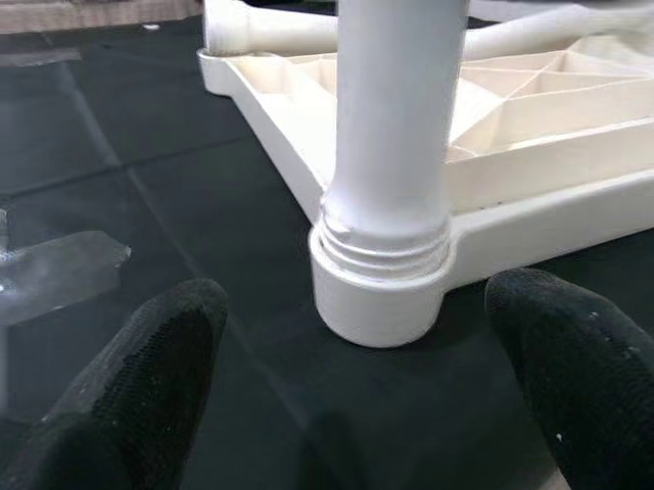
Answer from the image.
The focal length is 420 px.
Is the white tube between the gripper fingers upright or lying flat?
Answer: Upright
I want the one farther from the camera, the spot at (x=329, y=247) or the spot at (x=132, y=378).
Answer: spot at (x=329, y=247)
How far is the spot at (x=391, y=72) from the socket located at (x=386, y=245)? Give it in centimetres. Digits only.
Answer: 5.3
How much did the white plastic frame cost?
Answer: Can't tell from the photo
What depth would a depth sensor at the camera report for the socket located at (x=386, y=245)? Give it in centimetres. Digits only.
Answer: 13.6
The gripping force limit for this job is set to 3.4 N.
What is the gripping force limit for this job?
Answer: 3.4 N
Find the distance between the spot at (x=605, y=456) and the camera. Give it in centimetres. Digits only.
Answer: 6.3
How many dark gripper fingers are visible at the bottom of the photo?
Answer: Two
